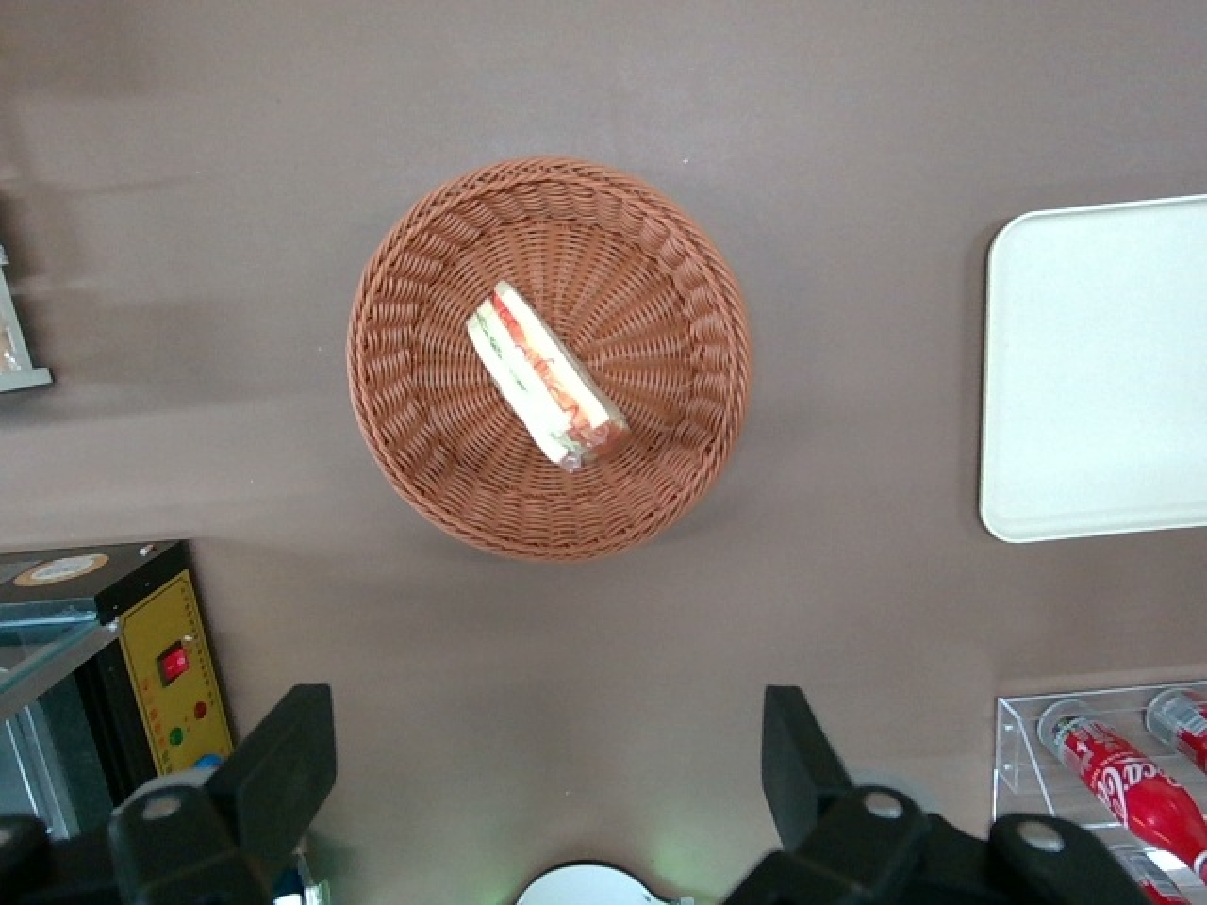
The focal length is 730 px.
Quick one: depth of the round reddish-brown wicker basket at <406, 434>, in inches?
22.2 inches

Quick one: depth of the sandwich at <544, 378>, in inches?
19.3 inches

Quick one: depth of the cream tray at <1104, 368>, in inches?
22.9 inches

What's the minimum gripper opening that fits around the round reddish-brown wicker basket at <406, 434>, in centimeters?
29.0 centimeters

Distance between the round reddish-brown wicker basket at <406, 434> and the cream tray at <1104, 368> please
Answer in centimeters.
55.6 centimeters

